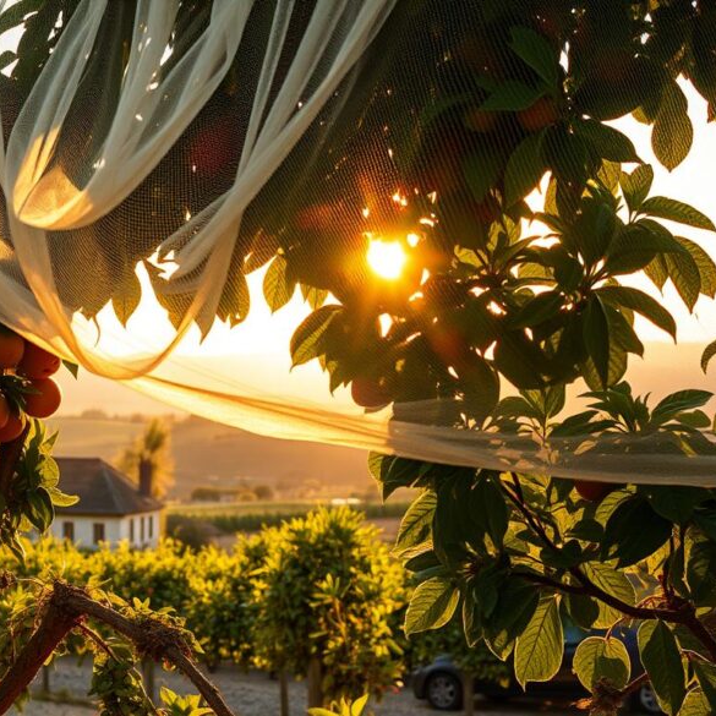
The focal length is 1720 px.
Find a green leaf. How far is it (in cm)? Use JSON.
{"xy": [540, 644], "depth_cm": 265.7}
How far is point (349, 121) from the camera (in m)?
2.457
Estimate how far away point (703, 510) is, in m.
2.528
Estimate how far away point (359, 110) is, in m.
2.456
